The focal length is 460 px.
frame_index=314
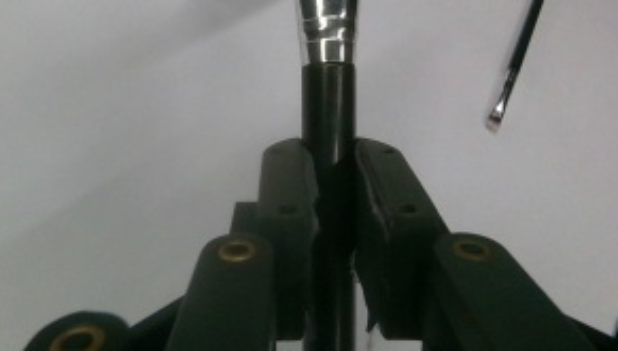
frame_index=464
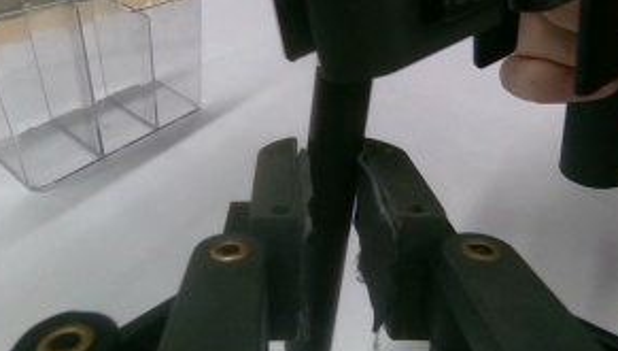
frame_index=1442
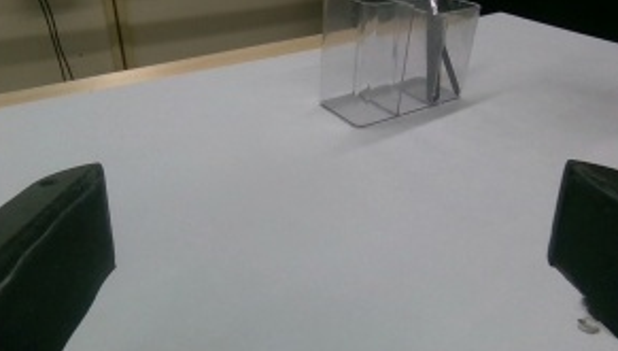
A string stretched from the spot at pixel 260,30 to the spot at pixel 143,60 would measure 0.456 m.
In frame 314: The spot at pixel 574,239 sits 0.194 m from the camera.
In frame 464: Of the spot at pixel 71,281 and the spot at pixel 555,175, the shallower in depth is the spot at pixel 71,281.
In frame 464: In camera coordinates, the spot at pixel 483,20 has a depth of 0.090 m.
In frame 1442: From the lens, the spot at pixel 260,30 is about 1.719 m away.
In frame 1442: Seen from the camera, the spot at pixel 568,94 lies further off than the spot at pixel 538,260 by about 0.190 m.
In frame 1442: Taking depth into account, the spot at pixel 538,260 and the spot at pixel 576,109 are 0.223 m apart.
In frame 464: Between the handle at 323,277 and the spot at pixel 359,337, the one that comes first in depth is the handle at 323,277.
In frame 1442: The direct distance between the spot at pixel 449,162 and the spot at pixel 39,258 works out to 0.308 m.
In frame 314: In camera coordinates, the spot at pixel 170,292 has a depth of 0.152 m.
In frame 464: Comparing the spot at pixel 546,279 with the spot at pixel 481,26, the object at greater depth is the spot at pixel 546,279.
